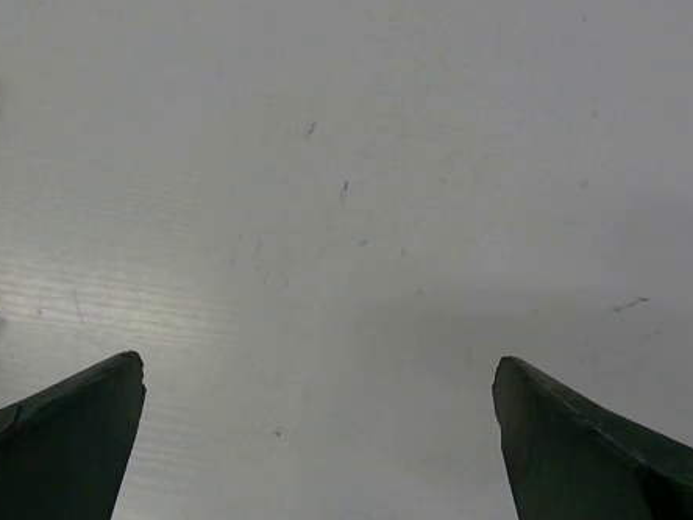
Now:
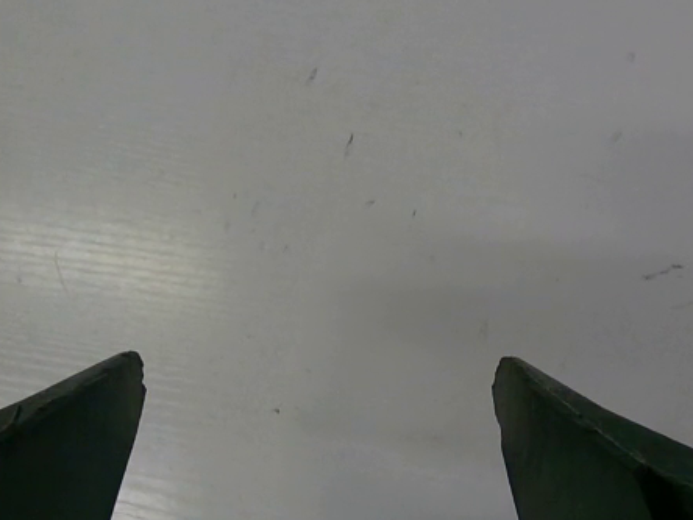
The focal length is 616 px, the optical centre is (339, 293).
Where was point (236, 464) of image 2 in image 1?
[239, 484]
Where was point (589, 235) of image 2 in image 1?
[562, 270]
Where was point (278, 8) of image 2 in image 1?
[280, 70]
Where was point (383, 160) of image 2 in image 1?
[374, 203]
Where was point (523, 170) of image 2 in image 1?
[501, 213]
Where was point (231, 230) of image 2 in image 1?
[236, 267]
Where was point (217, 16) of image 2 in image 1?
[225, 76]
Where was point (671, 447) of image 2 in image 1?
on the gripper
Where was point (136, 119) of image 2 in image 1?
[150, 167]
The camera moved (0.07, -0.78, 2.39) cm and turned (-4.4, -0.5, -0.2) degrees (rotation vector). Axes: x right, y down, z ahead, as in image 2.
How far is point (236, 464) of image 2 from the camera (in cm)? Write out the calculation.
Match in image 1: (239, 484)
Lens distortion: small
Without the rotation = (239, 484) rotated by (4.4, 0.5, 0.2) degrees = (246, 433)
Parallax in y = 433 − 464 = -31 px
Pixels from centre = 433 − 293 = 140 px
Depth = (focal length × move down − pixels from centre × move ahead) ÷ parallax = (616 × (-0.78) − 140 × 2.39) ÷ (-31) = (-480.48 − 334.6) ÷ (-31) = -815.08 ÷ (-31) = 26.3 cm
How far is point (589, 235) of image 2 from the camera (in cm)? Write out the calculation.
Match in image 1: (562, 270)
Lens distortion: small
Without the rotation = (562, 270) rotated by (4.4, 0.5, 0.2) degrees = (570, 223)
Parallax in x = 570 − 589 = -19 px
Pixels from centre = 570 − 339 = 231 px
Depth = (focal length × move right − pixels from centre × move ahead) ÷ parallax = (616 × 0.07 − 231 × 2.39) ÷ (-19) = (43.12 − 552.09) ÷ (-19) = -508.97 ÷ (-19) = 26.8 cm
